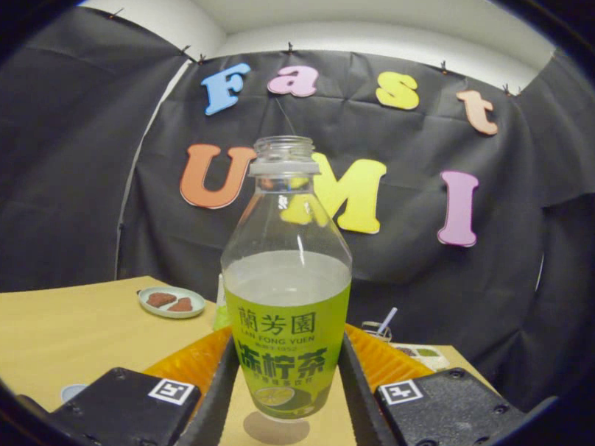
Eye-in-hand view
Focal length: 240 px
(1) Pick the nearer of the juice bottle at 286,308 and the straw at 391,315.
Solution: The juice bottle, by the look of it.
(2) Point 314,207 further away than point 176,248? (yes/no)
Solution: No
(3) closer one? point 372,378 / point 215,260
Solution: The closer one is point 372,378.
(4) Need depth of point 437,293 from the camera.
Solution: Estimated at 648 mm.
